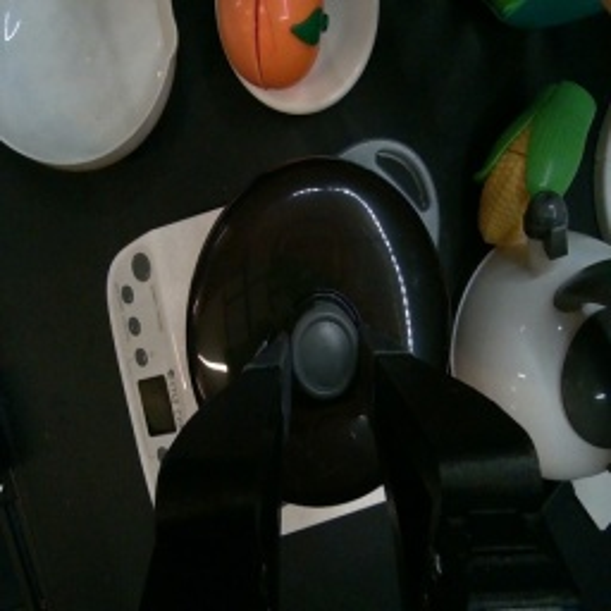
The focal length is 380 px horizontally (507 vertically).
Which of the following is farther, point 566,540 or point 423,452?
point 566,540

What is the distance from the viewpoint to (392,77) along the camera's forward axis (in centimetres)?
23.3

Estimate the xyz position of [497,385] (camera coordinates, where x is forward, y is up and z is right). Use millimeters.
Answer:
(204, -32, 105)

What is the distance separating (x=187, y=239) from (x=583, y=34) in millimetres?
266

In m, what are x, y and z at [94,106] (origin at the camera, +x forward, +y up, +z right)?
(0.216, 0.087, -0.122)

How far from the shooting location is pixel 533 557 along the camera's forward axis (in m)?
0.067

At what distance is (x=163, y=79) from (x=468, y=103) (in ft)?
0.599

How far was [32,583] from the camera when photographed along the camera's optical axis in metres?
0.239

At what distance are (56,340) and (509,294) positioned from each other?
0.888ft

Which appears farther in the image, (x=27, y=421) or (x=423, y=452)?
(x=27, y=421)

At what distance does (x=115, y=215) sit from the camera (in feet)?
0.758

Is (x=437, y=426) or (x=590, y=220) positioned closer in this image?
(x=437, y=426)

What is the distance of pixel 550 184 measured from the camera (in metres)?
0.202

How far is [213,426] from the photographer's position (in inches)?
3.32

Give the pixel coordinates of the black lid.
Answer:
(311, 287)

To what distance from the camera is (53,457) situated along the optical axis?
23.6 cm

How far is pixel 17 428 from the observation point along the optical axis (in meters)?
0.234

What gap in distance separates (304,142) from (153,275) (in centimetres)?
10.9
